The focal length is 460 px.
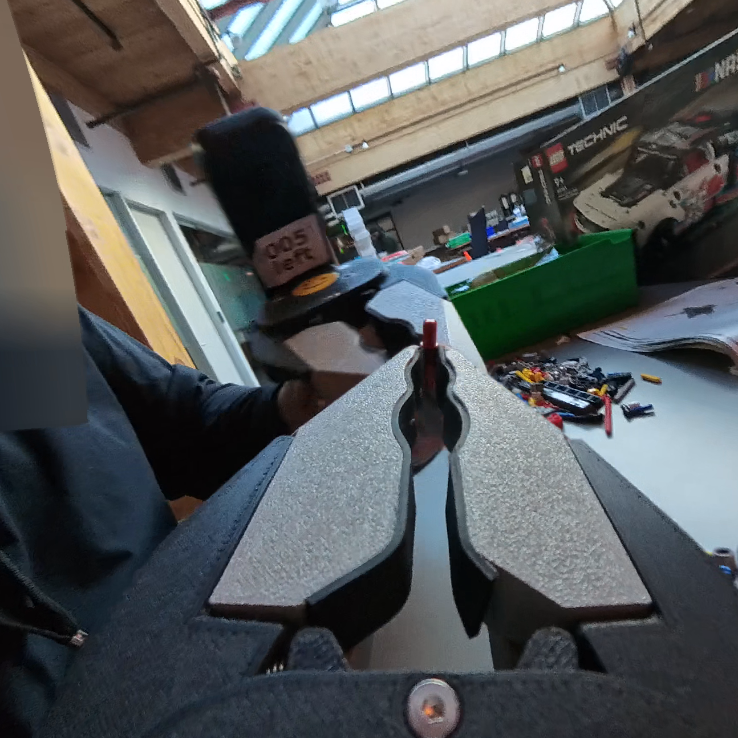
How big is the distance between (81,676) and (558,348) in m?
0.58

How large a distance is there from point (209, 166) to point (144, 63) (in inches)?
210.38

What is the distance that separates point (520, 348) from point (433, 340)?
536mm

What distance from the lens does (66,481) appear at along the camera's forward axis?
0.29 metres

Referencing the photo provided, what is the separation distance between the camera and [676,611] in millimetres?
56

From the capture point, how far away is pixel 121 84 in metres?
4.71

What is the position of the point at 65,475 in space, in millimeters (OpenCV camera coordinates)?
(-174, 65, 297)

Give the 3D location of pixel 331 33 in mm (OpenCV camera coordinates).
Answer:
(-299, -3399, 5020)

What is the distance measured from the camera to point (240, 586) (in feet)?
0.22

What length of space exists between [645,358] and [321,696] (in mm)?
468

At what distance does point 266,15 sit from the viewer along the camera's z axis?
208.26 inches

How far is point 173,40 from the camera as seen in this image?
440.6 cm

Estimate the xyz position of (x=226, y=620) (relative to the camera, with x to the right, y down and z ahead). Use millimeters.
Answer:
(-18, 35, 64)

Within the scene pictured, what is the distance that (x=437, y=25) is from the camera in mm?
5027

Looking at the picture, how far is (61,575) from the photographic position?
0.868 ft

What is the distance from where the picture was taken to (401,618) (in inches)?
9.34
